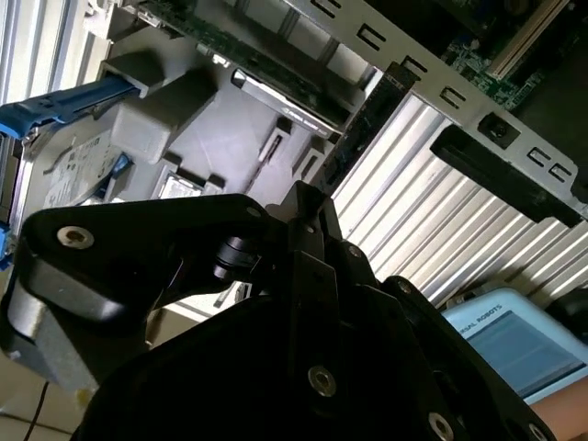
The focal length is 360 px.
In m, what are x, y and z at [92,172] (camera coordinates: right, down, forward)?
(-0.162, -0.038, 0.291)

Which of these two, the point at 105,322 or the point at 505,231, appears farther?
the point at 505,231

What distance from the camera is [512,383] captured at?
473 mm

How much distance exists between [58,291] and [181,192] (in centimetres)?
29.9

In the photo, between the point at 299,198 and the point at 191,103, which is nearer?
the point at 299,198

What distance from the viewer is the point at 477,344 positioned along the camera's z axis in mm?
426

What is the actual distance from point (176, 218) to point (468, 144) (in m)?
0.159

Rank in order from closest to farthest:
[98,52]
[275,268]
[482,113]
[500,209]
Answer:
[275,268] < [482,113] < [98,52] < [500,209]

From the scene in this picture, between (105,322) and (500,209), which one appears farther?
(500,209)

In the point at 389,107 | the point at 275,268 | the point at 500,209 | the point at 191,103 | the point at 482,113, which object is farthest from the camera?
the point at 500,209

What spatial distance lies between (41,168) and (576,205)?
30.1 cm

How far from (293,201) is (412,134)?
0.233 meters

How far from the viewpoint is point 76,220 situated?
0.076 metres

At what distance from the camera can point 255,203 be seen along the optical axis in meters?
0.117

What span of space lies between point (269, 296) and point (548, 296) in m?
0.469

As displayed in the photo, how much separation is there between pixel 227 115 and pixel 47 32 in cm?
16.3

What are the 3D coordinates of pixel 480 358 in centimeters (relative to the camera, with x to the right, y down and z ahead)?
(5.0, 3.7, 9.6)

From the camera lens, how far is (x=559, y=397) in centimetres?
51.8

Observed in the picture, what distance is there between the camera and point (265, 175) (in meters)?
0.355

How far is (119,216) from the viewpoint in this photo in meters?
0.083

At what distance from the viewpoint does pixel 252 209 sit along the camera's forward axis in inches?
4.42

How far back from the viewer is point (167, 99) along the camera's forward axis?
23.1 centimetres

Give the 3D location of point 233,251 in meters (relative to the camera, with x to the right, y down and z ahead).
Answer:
(-0.017, 0.009, 0.104)
